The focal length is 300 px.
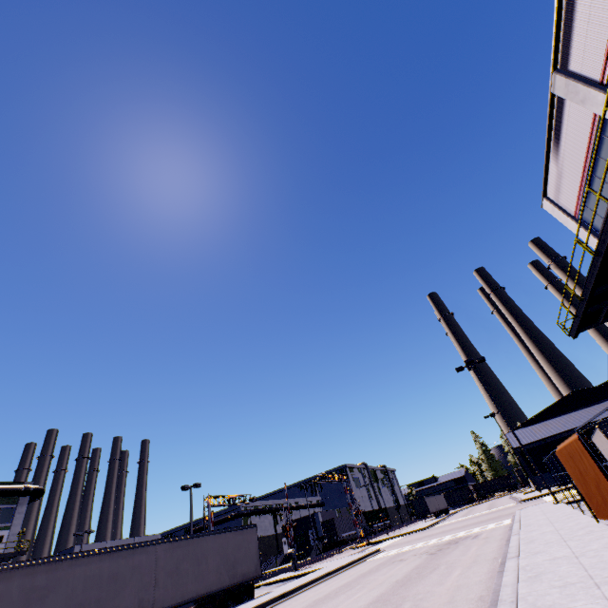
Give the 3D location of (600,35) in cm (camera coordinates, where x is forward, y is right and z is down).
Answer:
(1082, 1057, -955)

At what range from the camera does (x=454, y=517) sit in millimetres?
47594

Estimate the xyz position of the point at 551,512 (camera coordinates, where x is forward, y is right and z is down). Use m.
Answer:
(15.70, 12.78, 10.77)

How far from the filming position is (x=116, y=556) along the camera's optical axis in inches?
546

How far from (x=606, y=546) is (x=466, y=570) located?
190 inches

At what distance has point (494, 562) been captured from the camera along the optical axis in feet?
32.7

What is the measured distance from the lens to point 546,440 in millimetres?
45812

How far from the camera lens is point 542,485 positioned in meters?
43.9

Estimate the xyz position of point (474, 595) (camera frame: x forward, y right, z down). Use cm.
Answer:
(731, 410, 700)

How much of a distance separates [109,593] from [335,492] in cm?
7643

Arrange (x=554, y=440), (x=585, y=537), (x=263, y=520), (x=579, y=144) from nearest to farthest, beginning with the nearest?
(x=585, y=537) → (x=579, y=144) → (x=554, y=440) → (x=263, y=520)

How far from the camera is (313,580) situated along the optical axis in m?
17.7

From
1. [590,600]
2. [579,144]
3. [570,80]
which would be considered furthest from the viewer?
[579,144]

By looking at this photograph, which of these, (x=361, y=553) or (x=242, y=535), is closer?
(x=242, y=535)

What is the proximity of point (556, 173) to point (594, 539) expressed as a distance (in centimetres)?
1763

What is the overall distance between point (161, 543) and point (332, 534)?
43.3m

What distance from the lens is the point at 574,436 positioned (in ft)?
24.5

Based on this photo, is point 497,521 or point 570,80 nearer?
point 570,80

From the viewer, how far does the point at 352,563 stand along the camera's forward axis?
21.7m

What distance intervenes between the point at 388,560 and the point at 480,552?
27.8 feet

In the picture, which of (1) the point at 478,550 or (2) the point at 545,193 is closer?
(1) the point at 478,550

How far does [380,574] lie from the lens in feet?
47.5

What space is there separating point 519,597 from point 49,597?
1603 centimetres
